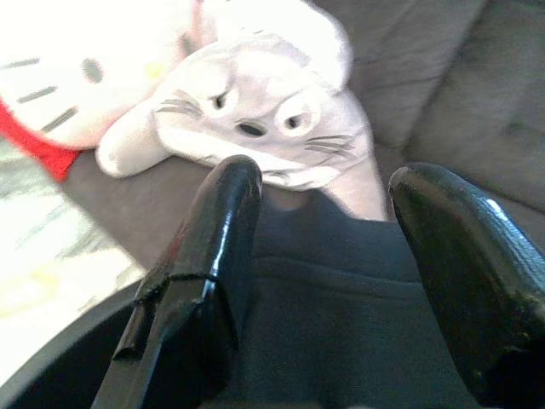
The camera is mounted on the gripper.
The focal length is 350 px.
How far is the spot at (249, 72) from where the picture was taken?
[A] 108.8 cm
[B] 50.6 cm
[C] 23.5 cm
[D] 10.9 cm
[B]
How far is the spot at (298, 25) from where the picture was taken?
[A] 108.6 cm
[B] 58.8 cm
[B]
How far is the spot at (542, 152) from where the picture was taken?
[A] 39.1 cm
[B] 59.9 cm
[B]
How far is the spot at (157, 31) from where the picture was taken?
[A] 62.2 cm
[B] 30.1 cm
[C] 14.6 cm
[A]
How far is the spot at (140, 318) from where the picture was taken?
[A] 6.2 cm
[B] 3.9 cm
[A]
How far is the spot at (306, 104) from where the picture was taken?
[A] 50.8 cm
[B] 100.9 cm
[A]
